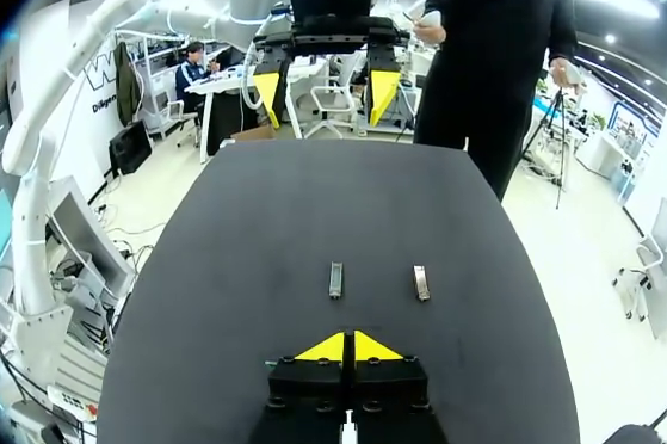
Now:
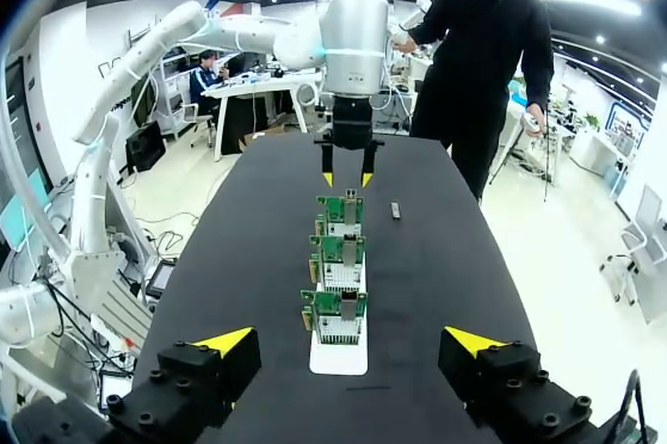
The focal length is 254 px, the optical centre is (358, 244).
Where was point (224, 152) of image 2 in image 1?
[211, 152]
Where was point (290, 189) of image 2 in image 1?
[252, 236]
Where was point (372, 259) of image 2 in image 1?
hidden
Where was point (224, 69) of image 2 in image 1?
[213, 63]
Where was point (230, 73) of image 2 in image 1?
[220, 67]
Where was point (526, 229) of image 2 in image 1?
[540, 242]
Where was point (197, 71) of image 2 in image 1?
[183, 65]
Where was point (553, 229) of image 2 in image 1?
[566, 241]
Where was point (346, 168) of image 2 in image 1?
[339, 198]
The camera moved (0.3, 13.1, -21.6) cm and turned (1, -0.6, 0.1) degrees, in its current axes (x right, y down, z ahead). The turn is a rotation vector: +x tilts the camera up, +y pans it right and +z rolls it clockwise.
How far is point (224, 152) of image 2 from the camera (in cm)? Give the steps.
Same point in image 1: (211, 152)
Lens distortion: too large to triangulate
Depth: about 232.2 cm
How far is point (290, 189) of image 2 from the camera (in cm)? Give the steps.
Same point in image 1: (252, 236)
Lens distortion: too large to triangulate
Depth: about 59.5 cm
